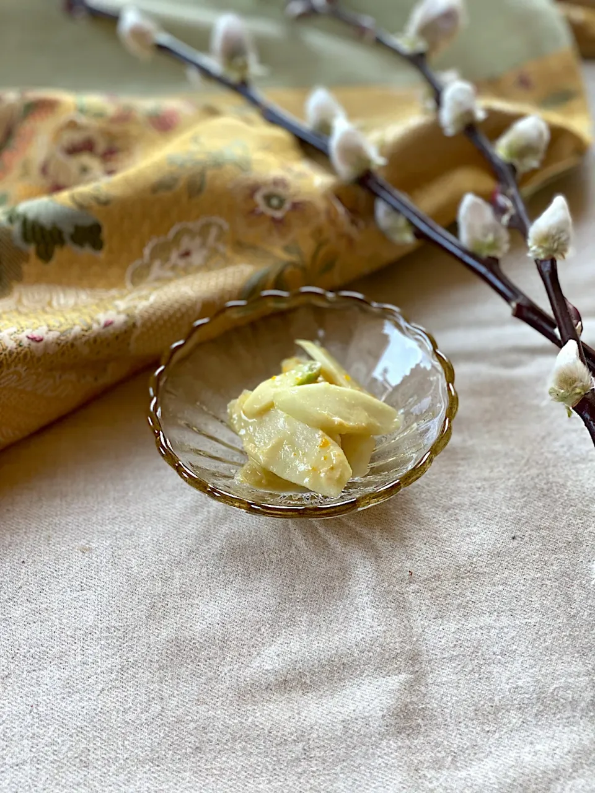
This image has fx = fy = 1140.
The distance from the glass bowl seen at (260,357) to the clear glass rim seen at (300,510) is 89 mm.
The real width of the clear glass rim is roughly 102 mm.
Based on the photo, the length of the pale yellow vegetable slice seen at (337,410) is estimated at 42 mm.
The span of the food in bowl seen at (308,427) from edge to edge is 53 mm.
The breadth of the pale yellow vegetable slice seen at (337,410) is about 16 mm.
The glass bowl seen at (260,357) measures 111 mm across.
